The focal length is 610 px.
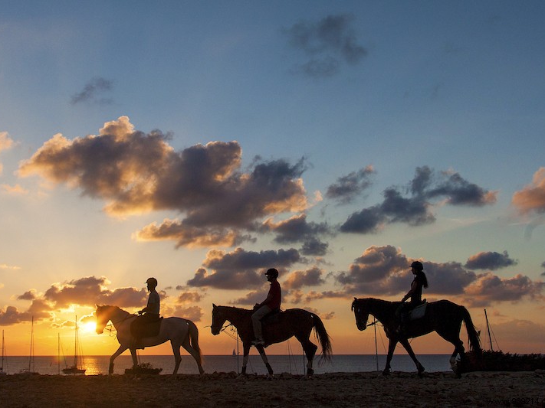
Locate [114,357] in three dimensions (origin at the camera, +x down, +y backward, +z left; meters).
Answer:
(4.74, -18.74, 4.87)

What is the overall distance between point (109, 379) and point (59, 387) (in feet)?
6.36

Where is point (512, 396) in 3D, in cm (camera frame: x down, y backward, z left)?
(438, -1390, -542)

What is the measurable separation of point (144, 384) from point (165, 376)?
2593 millimetres

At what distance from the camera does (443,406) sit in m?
12.8

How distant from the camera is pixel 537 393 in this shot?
14307 mm

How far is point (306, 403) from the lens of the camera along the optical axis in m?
13.0

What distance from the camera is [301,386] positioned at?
49.9ft

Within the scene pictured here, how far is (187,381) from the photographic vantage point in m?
16.1

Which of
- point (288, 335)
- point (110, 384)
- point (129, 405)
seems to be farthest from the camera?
point (288, 335)

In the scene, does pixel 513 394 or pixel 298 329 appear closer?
pixel 513 394

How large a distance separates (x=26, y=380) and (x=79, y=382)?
1.42 metres

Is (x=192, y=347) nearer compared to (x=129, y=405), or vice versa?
(x=129, y=405)

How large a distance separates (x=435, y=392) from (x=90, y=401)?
7740 millimetres

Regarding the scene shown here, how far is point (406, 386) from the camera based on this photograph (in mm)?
15051

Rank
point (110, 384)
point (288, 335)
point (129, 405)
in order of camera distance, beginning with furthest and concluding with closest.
point (288, 335) > point (110, 384) > point (129, 405)

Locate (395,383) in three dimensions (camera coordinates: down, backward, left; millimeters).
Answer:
(4635, -15799, -3159)

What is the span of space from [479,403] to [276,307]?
7700 millimetres

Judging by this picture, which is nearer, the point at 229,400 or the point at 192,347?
the point at 229,400

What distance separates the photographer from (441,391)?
1438 cm

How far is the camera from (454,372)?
64.6 ft

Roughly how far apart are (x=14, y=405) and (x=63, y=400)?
38.5 inches

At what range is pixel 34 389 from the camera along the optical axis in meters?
14.4
